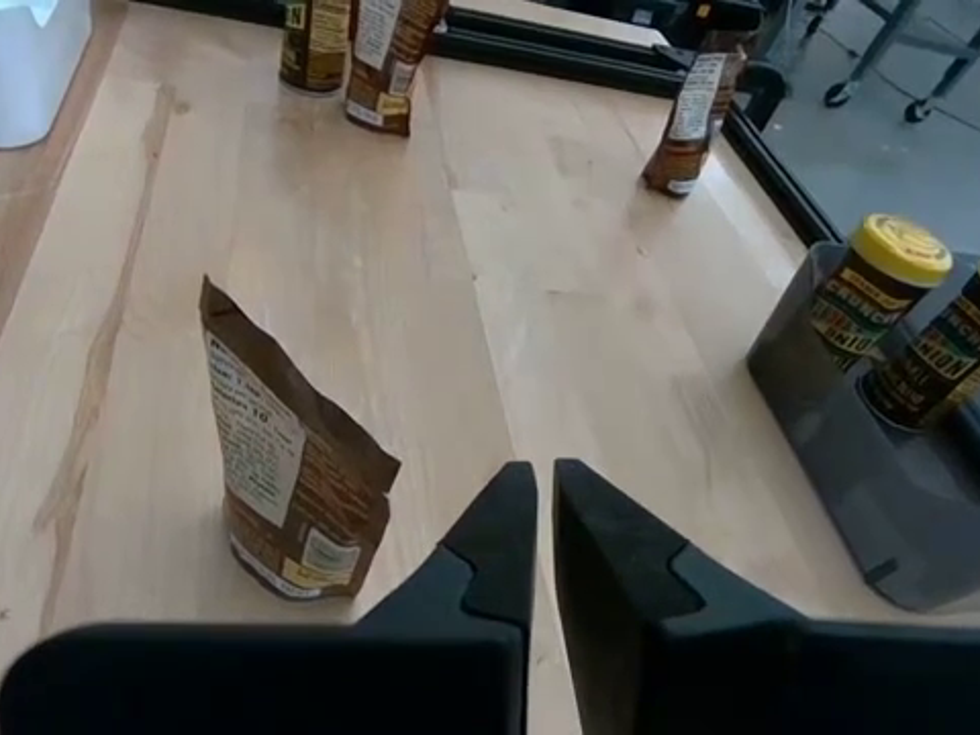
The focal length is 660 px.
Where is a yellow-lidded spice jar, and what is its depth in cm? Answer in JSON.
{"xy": [895, 264], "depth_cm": 33.3}
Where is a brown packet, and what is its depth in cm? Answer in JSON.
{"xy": [311, 470], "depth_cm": 19.6}
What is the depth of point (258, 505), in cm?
22.3
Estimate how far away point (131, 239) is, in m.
0.355
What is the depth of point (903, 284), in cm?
33.7
